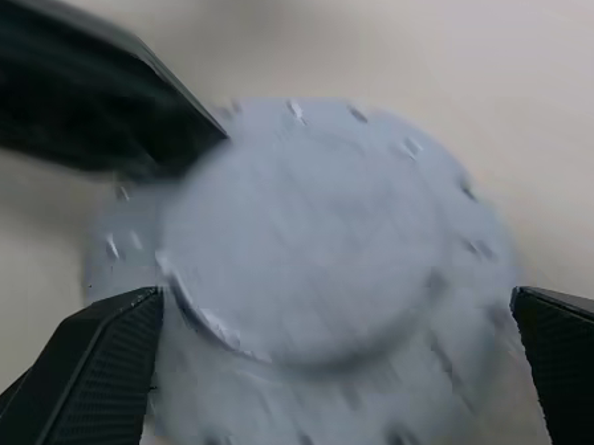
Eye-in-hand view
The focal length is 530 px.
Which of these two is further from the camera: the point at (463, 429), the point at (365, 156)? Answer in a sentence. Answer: Of the point at (463, 429) and the point at (365, 156), the more remote from the camera is the point at (365, 156).
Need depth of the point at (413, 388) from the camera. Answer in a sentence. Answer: The z-distance from the camera to the point at (413, 388) is 8.8 cm.
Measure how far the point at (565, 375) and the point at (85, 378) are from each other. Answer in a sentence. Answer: The real-world distance between the point at (565, 375) and the point at (85, 378) is approximately 7.1 cm.
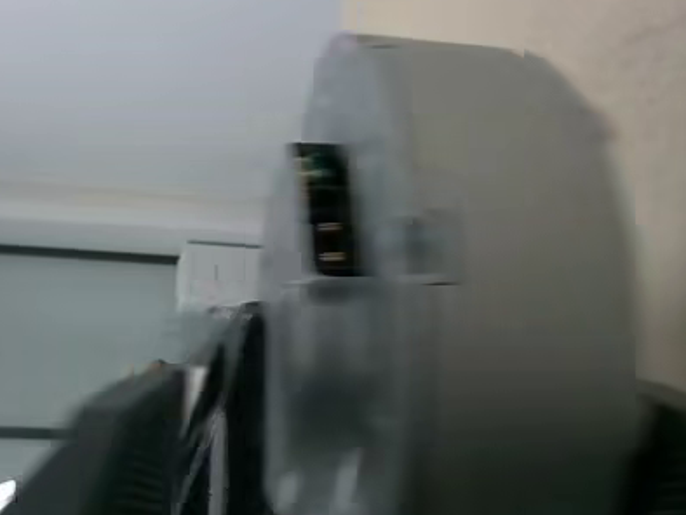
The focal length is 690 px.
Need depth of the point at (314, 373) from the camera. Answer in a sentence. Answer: The z-distance from the camera to the point at (314, 373) is 8.7 cm.
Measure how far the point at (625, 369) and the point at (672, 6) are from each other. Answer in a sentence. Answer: The real-world distance between the point at (625, 369) and the point at (672, 6) is approximately 16.8 cm.
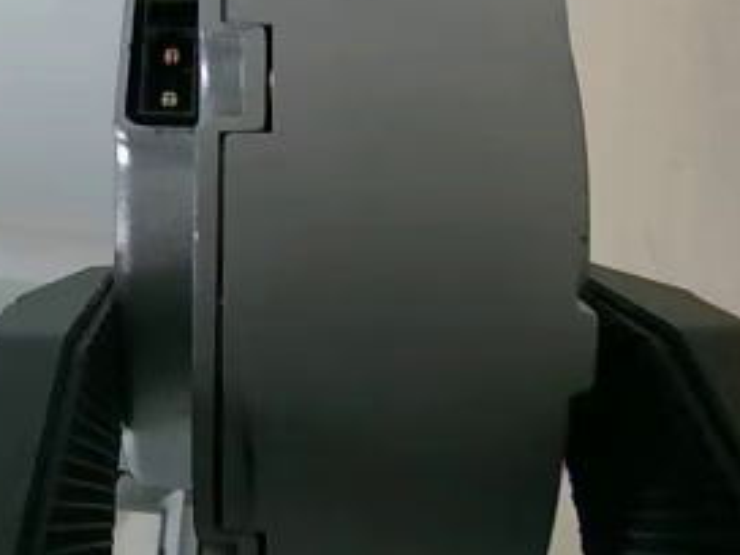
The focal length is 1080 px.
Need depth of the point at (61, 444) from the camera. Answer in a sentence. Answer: The z-distance from the camera to the point at (61, 444) is 6.8 cm.
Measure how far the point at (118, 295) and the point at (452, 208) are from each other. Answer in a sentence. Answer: The real-world distance between the point at (118, 295) and the point at (452, 208) is approximately 2.9 cm.
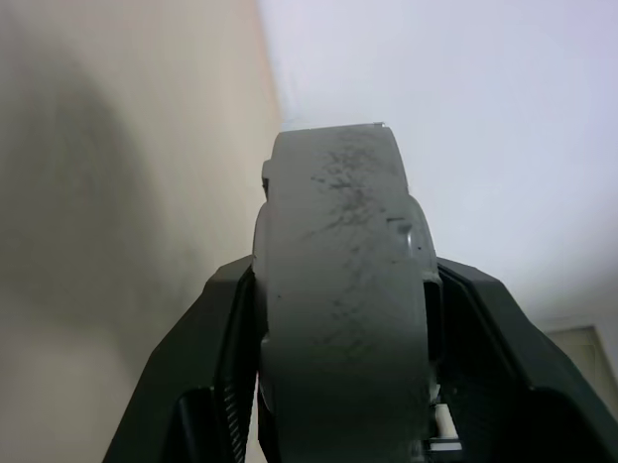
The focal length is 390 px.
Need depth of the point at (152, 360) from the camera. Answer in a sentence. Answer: The z-distance from the camera to the point at (152, 360) is 6.3 cm.
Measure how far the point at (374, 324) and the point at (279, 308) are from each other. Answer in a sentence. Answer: The real-world distance between the point at (374, 324) and the point at (279, 308) is approximately 1.7 cm.
